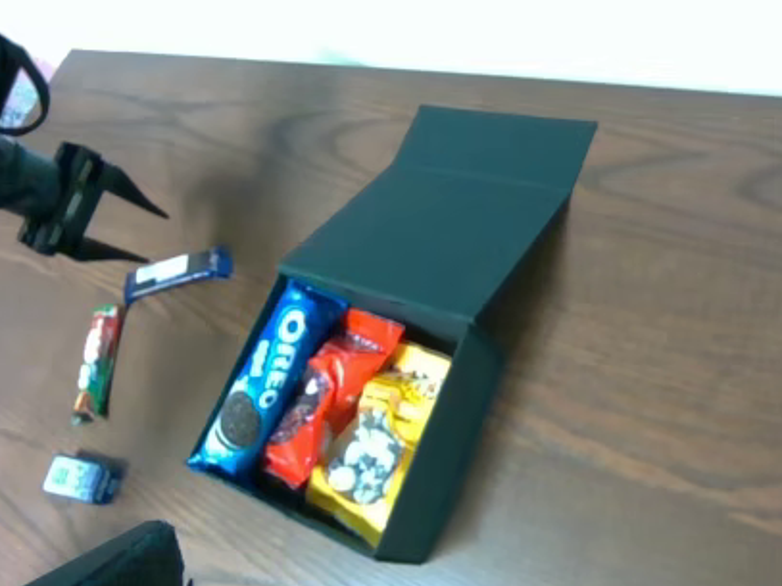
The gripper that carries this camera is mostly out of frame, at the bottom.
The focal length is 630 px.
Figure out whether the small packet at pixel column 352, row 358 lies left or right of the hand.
Easy: left.
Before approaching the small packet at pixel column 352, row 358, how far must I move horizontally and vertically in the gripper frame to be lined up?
It's 10.5 centimeters to the left and 15.8 centimeters down in the gripper's frame.
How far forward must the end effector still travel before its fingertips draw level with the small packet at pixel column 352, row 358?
I'd say 39.1 centimeters.
